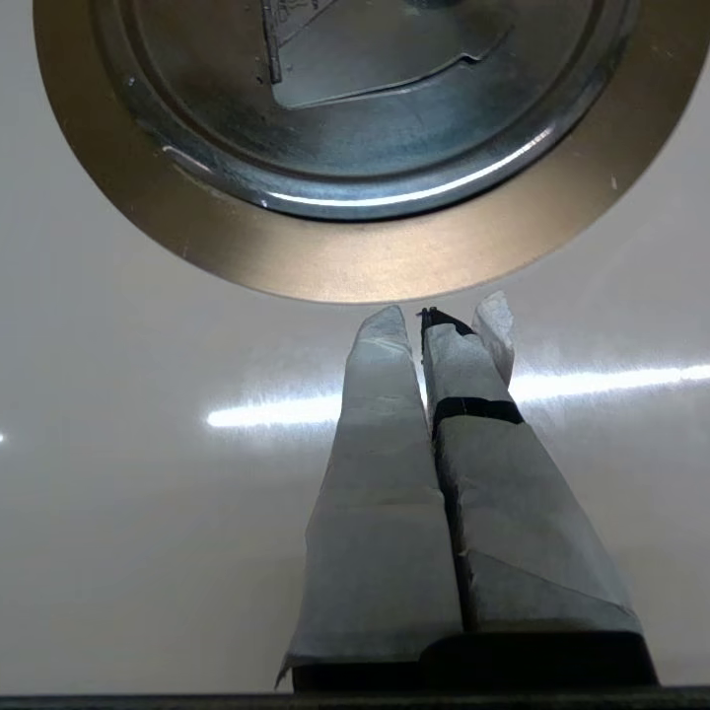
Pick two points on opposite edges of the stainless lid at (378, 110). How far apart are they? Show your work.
Real size ≈ 19.2 cm
Opposite edges: (130, 110), (585, 110)
Size in pixels = 585 − 130 = 455 px
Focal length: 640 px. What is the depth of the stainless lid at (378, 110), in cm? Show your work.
Distance = focal length × real size / size in pixels = 640 × 19.2 / 455 = 27.0 cm
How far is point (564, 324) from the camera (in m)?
0.253
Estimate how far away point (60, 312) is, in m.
0.262
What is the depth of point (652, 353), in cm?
25.0
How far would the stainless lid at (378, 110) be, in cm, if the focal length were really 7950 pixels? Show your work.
Distance = focal length × real size / size in pixels = 7950 × 19.2 / 455 = 335.5 cm
